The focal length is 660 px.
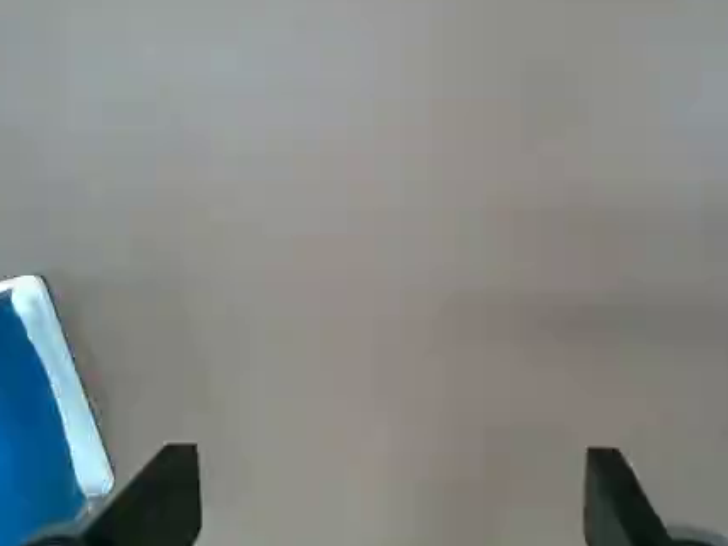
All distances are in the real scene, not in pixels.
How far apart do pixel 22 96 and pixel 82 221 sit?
5.14 inches

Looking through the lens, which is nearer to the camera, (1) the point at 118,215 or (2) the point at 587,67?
(2) the point at 587,67

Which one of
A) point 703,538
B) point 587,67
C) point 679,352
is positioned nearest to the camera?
point 587,67

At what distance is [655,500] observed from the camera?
2.212ft

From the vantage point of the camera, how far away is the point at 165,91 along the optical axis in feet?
2.102

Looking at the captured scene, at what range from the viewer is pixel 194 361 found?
2.287 ft

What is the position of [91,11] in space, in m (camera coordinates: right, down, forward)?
(-0.254, -0.246, 0.632)

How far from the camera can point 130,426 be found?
0.720 meters

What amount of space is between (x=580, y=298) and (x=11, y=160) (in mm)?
573

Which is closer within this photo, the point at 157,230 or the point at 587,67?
the point at 587,67

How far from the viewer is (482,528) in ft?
2.308

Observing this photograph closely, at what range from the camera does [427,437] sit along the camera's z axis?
68.8 cm

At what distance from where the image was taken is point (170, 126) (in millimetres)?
648

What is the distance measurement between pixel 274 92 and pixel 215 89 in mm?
57

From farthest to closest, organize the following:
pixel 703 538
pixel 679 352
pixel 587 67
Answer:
pixel 703 538, pixel 679 352, pixel 587 67

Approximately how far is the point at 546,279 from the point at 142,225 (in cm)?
40.2

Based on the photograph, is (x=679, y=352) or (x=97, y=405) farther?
(x=97, y=405)

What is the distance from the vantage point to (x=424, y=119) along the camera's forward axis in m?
0.619

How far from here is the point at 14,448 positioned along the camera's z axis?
644 mm

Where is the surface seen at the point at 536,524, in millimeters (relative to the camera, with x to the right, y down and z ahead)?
(184, 268, 696)

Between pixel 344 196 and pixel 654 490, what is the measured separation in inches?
17.43

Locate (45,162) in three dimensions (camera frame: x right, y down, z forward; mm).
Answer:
(-308, -108, 669)

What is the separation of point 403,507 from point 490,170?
0.365 meters
